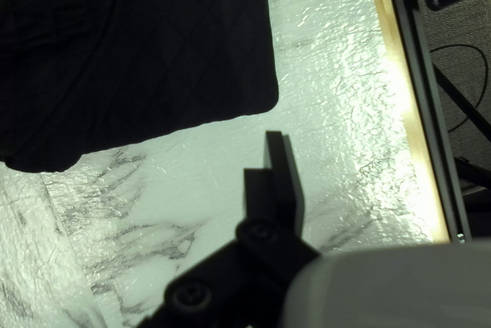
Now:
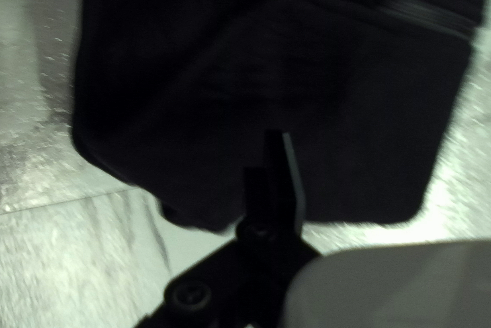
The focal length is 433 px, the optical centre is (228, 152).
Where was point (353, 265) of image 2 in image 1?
on the gripper
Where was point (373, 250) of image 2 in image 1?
on the gripper
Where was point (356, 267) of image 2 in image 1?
on the gripper
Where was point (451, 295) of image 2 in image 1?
on the gripper
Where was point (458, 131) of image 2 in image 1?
out of view
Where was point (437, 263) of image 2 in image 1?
on the gripper
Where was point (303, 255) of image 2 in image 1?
on the gripper
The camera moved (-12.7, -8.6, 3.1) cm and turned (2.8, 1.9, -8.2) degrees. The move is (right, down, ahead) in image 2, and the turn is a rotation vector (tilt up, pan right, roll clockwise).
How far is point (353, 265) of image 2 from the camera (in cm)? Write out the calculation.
In image 1: it moves with the camera, so can't triangulate
Estimated depth ≈ 7.4 cm
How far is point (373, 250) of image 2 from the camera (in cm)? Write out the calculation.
In image 1: it moves with the camera, so can't triangulate
Estimated depth ≈ 7.7 cm
